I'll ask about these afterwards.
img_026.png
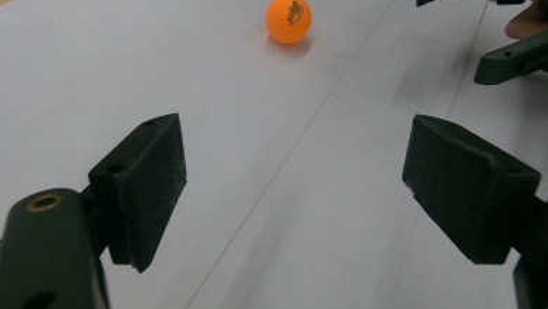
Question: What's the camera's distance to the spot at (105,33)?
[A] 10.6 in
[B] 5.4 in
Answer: [A] 10.6 in

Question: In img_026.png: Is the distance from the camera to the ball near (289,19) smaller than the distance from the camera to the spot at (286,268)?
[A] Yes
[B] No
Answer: [B] No

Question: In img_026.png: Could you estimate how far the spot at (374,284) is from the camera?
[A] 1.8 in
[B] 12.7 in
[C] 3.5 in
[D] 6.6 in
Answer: [D] 6.6 in

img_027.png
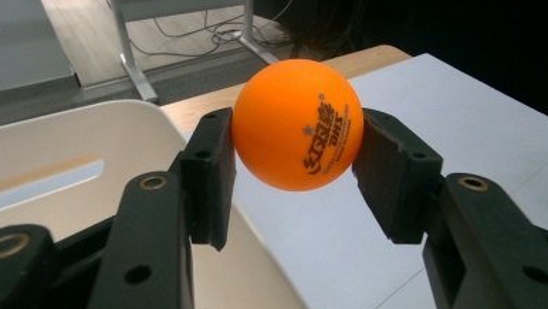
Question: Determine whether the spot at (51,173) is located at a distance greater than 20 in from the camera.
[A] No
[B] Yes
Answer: [A] No

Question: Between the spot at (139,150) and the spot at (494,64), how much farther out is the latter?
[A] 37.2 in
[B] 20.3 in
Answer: [A] 37.2 in

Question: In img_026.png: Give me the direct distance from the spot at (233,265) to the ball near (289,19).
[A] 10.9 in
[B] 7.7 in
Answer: [B] 7.7 in

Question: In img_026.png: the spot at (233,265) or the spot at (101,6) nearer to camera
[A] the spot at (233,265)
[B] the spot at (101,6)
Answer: [A] the spot at (233,265)

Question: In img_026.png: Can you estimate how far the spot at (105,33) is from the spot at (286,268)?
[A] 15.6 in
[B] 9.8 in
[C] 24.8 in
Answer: [B] 9.8 in

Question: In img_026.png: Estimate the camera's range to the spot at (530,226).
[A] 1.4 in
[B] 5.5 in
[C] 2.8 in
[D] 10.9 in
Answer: [C] 2.8 in

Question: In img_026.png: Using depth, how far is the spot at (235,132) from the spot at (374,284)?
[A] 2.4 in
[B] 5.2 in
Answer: [B] 5.2 in

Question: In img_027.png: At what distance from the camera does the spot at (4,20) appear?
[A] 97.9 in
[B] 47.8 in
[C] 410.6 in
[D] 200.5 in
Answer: [B] 47.8 in

